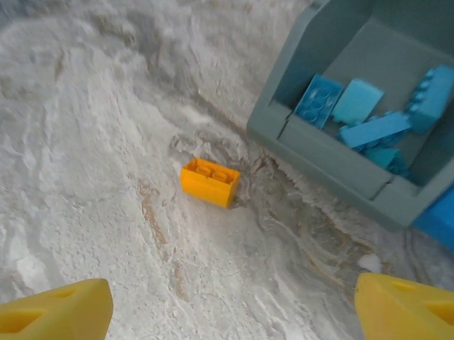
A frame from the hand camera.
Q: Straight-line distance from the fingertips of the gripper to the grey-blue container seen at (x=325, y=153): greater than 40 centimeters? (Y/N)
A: N
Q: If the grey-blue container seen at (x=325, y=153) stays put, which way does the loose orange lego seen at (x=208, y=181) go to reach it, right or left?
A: right
